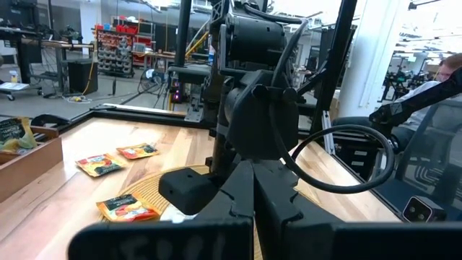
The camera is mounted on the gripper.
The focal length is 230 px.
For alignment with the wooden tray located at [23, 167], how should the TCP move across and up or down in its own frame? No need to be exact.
Left by 34 centimeters, then down by 12 centimeters
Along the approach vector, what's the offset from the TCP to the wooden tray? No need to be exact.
23 centimeters
